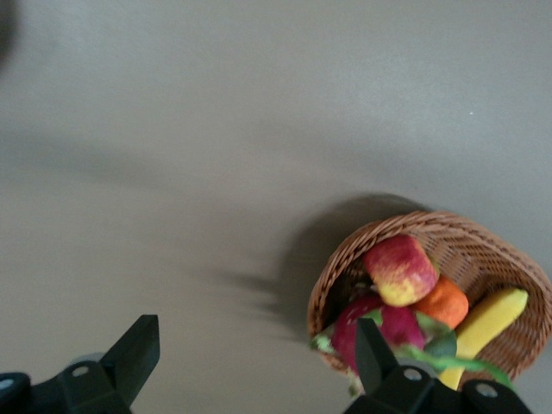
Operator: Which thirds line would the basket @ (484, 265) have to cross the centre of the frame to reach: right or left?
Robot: Left
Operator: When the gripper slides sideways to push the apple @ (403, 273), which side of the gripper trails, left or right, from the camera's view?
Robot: Left
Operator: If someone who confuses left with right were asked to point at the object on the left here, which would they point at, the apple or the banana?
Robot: The banana
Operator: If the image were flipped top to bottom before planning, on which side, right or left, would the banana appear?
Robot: Right
